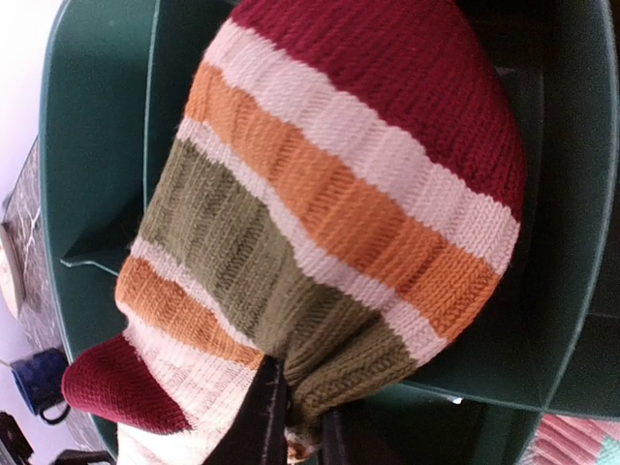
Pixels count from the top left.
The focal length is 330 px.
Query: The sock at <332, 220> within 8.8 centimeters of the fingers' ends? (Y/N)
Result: Y.
